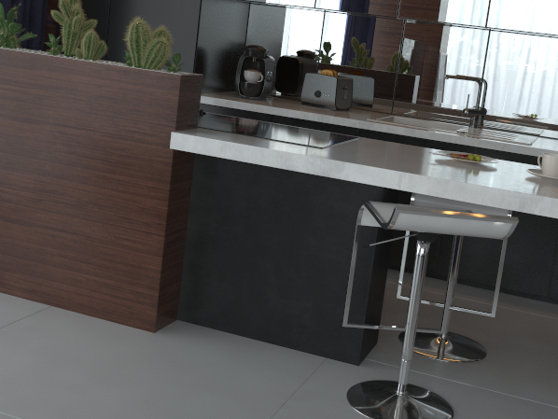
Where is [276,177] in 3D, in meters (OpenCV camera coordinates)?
(-0.01, -0.12, 3.03)

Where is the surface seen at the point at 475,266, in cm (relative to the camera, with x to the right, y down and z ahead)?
(99, 29, 417)

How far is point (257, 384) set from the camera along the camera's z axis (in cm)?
277

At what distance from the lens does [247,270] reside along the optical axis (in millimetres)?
3131

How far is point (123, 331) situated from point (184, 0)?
2148mm

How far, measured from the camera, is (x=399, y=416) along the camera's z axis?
263 centimetres

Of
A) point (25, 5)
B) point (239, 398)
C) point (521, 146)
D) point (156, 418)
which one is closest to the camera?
point (156, 418)

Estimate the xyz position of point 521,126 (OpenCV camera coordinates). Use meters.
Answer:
(1.37, -0.47, 4.63)

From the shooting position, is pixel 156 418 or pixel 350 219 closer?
pixel 156 418

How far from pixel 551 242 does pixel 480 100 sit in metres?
1.05

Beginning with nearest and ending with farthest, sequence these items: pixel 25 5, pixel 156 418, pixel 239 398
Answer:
1. pixel 156 418
2. pixel 239 398
3. pixel 25 5

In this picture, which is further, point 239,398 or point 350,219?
point 350,219

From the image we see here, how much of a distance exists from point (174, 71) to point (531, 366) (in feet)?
5.83

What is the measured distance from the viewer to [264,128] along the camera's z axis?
11.0 ft

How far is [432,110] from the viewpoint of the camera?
4.79m

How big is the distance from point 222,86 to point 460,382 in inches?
102

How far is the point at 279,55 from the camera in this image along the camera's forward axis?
16.6ft

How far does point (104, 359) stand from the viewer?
9.28 ft

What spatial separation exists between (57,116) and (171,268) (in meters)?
0.72

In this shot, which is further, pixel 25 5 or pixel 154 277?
pixel 25 5

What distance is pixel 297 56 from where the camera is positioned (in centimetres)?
504

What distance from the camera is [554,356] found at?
336cm

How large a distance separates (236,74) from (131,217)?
1838 millimetres
